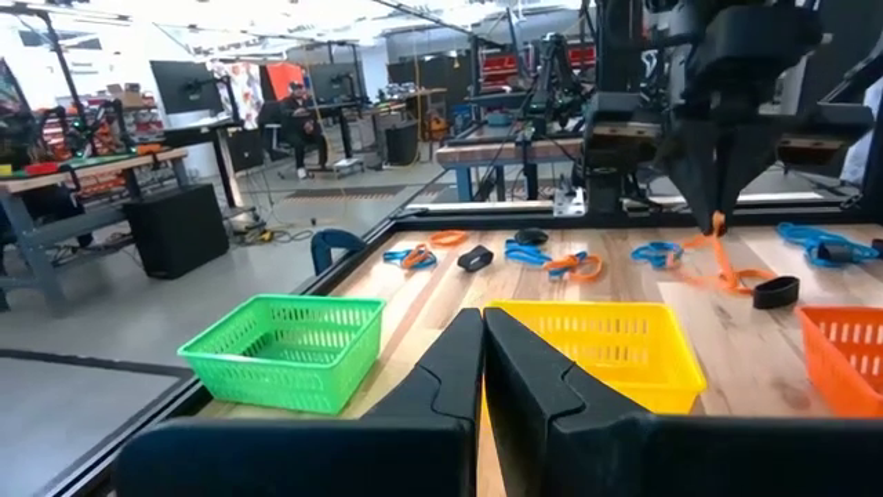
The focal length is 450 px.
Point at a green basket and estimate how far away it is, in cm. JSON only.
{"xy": [320, 349], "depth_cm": 45.4}
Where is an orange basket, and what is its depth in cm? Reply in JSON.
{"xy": [842, 329], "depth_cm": 31.6}
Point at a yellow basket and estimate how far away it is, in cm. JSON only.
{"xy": [621, 338], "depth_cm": 37.5}
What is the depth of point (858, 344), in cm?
31.5
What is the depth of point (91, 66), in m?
3.32
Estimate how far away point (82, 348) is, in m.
2.35
